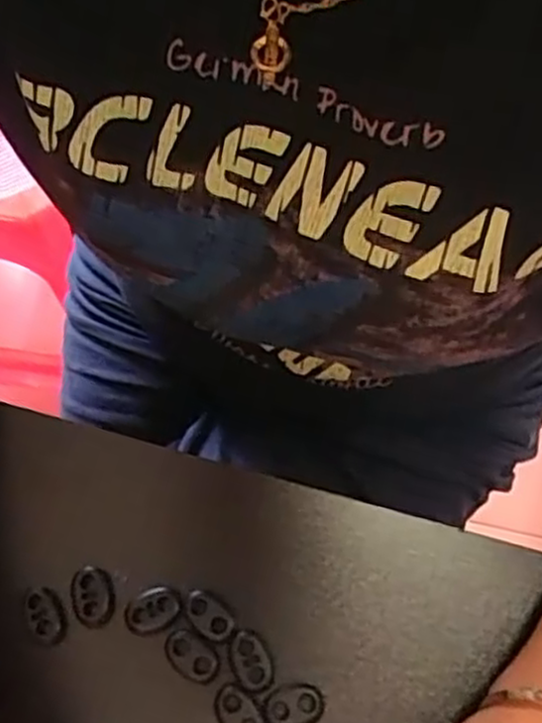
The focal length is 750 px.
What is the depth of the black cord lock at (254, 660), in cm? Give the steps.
Edge pixels: (237, 632), (263, 689)
True size ≈ 2.4 cm
Size in the image = √((263 - 237)² + (689 - 632)²) = 63 px
Distance from the camera = focal length × true size / size in the image = 750 × 2.4 / 63 = 28.6 cm
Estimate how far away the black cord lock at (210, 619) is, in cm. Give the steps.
Edge pixels: (189, 594), (228, 636)
True size ≈ 2.2 cm
Size in the image = √((228 - 189)² + (636 - 594)²) = 57 px
Distance from the camera = focal length × true size / size in the image = 750 × 2.2 / 57 = 28.9 cm
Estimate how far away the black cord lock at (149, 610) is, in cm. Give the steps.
Edge pixels: (124, 611), (181, 611)
True size ≈ 2.2 cm
Size in the image = 181 - 124 = 57 px
Distance from the camera = focal length × true size / size in the image = 750 × 2.2 / 57 = 28.9 cm
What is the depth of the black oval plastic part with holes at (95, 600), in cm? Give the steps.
Edge pixels: (92, 566), (92, 628)
True size ≈ 2.5 cm
Size in the image = 628 - 566 = 62 px
Distance from the camera = focal length × true size / size in the image = 750 × 2.5 / 62 = 30.2 cm
